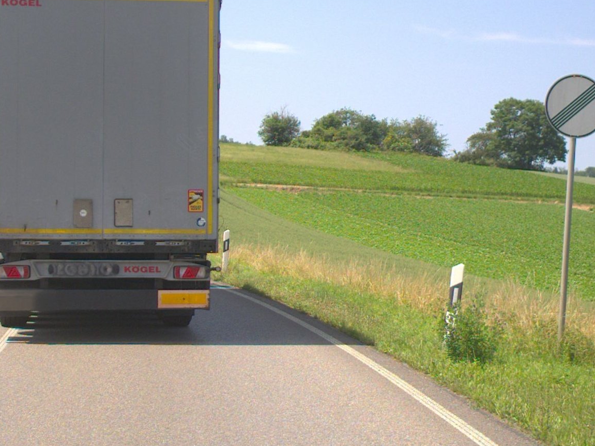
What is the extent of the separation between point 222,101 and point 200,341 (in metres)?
2.91

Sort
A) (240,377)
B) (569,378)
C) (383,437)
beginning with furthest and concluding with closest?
(240,377), (569,378), (383,437)

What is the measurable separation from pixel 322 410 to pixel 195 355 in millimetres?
5108

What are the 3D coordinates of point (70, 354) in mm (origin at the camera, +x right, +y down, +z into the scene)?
(-2307, 1326, 17969)

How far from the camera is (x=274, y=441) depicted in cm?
1170

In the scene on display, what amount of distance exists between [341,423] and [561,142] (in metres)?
5.25

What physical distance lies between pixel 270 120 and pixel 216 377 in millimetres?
3878

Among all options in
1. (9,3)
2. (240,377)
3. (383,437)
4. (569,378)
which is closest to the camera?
(383,437)

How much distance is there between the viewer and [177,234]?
18751mm

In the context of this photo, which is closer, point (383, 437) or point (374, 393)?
point (383, 437)

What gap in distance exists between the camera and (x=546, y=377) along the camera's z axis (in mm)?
14680

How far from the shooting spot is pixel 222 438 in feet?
38.4

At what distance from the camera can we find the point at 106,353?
59.2 feet

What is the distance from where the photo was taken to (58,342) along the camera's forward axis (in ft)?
62.8

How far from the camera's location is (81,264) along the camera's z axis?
18.8m

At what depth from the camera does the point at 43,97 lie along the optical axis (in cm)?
1858

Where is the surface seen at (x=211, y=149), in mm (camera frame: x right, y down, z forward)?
(-915, -781, 18868)

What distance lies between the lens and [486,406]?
541 inches

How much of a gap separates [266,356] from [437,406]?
466 centimetres

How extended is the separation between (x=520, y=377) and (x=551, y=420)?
8.90ft

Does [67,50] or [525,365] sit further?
[67,50]

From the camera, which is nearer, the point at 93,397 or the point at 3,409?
the point at 3,409

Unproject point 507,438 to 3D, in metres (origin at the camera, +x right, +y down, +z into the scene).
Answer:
(1.40, 1.43, 11.87)
